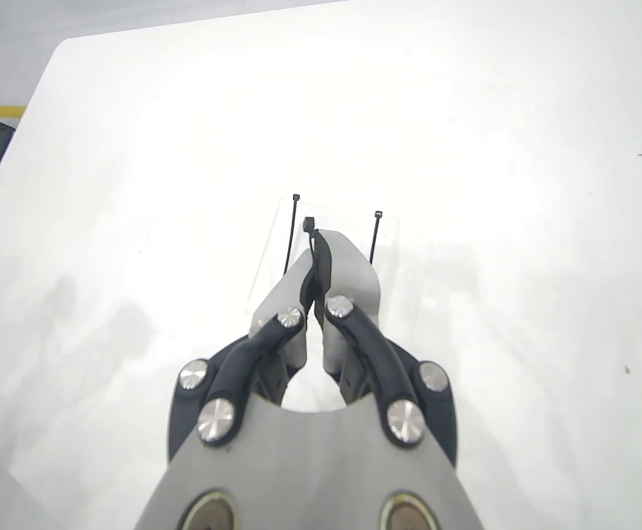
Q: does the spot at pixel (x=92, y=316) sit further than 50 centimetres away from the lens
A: No.
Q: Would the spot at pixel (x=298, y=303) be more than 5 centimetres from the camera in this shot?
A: Yes.
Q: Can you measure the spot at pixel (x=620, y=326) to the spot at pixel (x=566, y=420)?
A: 6.9 centimetres.
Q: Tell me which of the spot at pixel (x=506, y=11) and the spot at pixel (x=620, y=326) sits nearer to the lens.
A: The spot at pixel (x=620, y=326).
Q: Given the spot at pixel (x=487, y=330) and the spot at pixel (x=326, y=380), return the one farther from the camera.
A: The spot at pixel (x=326, y=380).
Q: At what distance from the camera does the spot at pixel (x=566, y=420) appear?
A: 15.1 centimetres.
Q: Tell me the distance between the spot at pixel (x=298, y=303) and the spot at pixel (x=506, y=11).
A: 30.2 centimetres.
